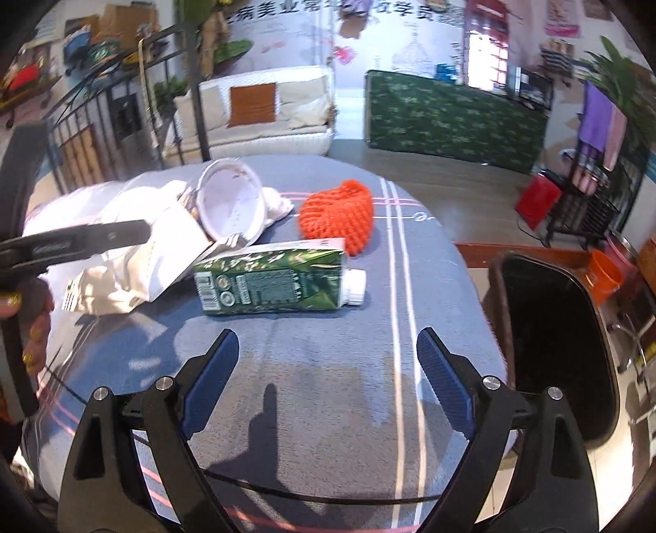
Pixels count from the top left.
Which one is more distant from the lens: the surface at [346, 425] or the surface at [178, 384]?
Of the surface at [346, 425] and the surface at [178, 384], the one farther from the camera is the surface at [346, 425].
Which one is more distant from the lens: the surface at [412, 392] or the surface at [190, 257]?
Of the surface at [412, 392] and the surface at [190, 257], the one farther from the camera is the surface at [190, 257].
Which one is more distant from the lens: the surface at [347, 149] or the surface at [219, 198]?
Of the surface at [347, 149] and the surface at [219, 198], the one farther from the camera is the surface at [347, 149].
